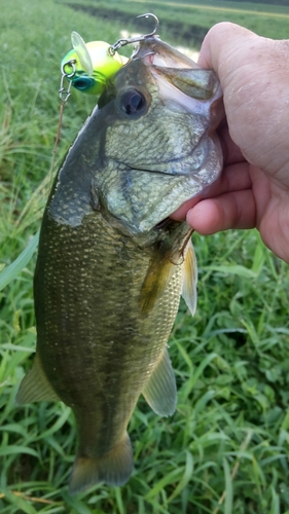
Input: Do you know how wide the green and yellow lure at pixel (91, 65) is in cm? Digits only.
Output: 3.1
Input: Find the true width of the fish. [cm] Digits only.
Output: 10.0
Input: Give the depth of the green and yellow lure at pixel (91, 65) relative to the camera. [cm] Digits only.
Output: 42.5
